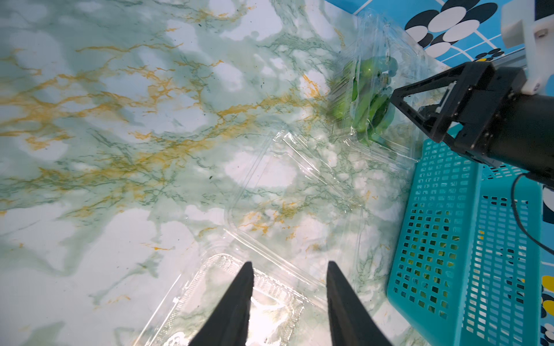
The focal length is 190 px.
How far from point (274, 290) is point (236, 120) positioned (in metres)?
0.185

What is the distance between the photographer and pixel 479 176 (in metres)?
0.252

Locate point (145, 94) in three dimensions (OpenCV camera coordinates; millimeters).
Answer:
(-130, -59, 179)

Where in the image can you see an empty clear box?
[294, 194]

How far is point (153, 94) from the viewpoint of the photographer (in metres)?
0.181

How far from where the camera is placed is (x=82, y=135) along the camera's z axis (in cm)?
15.7

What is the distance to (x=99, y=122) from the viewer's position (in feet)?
0.532

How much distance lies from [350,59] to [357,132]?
110 mm

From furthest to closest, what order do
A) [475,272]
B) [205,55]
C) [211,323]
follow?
[475,272] → [205,55] → [211,323]

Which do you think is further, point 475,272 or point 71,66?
point 475,272

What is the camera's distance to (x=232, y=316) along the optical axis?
6.3 centimetres

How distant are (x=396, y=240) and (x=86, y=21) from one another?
45.0 cm

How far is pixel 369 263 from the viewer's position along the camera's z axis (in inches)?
11.36

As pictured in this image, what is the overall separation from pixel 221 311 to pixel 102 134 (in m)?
0.179

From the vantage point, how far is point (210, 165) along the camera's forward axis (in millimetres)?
199

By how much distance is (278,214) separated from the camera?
22.9 cm

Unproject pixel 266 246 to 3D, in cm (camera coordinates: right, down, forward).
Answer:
(-2.2, 8.9, 21.9)

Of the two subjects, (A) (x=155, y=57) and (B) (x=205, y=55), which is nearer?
(A) (x=155, y=57)
